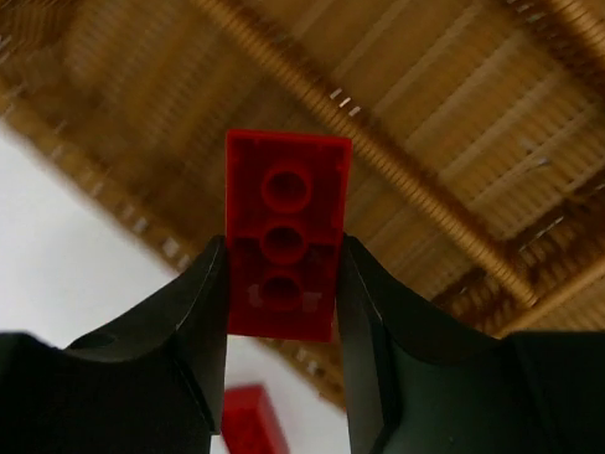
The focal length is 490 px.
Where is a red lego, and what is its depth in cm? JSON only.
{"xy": [285, 178], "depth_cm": 12.8}
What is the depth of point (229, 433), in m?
0.31
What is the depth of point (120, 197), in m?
0.22
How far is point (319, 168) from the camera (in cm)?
12.3
